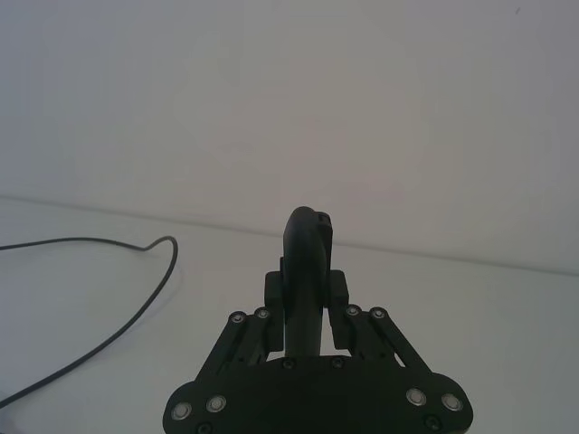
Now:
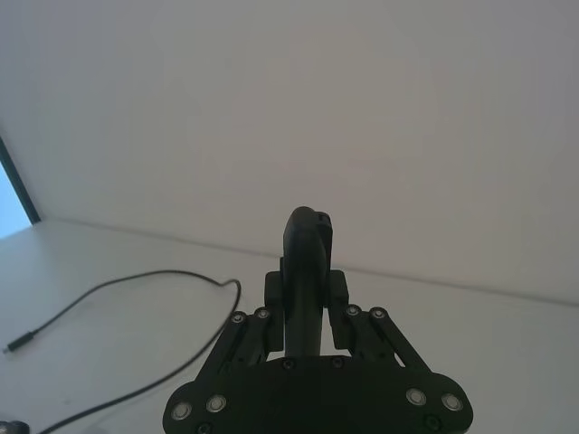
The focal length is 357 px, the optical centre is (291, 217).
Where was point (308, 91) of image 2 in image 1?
[252, 39]
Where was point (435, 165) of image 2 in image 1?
[378, 125]
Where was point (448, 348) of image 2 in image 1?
[389, 304]
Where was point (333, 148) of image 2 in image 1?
[275, 104]
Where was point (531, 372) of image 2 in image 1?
[467, 322]
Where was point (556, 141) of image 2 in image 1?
[488, 103]
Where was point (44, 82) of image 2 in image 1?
out of view
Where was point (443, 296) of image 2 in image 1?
[382, 260]
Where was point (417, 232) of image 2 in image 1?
[357, 197]
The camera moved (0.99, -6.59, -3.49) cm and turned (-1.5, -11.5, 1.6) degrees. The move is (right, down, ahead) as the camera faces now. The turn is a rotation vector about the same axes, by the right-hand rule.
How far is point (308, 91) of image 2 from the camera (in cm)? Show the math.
Same point in image 1: (252, 39)
Lens distortion: small
Corrected for the turn = (252, 39) rotated by (1.5, 11.5, -1.6) degrees = (319, 28)
Shift in y = 28 - 91 = -63 px
Pixels from centre = 28 - 217 = -189 px
Depth = (focal length * move down - pixels from centre * move ahead) / shift = (357 * (-6.59) - (-189) * (-3.49)) / (-63) = (-2352.63 - 659.61) / (-63) = -3012.24 / (-63) = 47.8 cm
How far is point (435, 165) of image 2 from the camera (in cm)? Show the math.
Same point in image 1: (378, 125)
Lens distortion: small
Corrected for the turn = (378, 125) rotated by (1.5, 11.5, -1.6) degrees = (457, 104)
Shift in y = 104 - 165 = -61 px
Pixels from centre = 104 - 217 = -113 px
Depth = (focal length * move down - pixels from centre * move ahead) / shift = (357 * (-6.59) - (-113) * (-3.49)) / (-61) = (-2352.63 - 394.37) / (-61) = -2747 / (-61) = 45.0 cm
